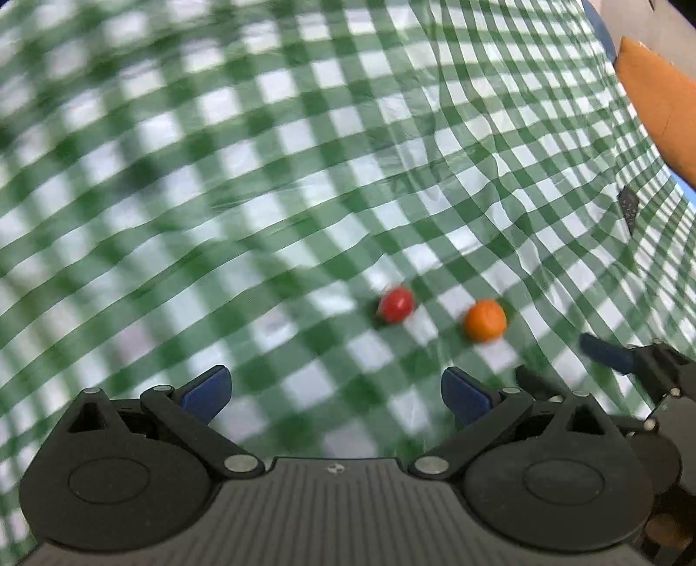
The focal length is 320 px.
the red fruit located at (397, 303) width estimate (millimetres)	32
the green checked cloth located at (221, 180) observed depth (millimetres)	284
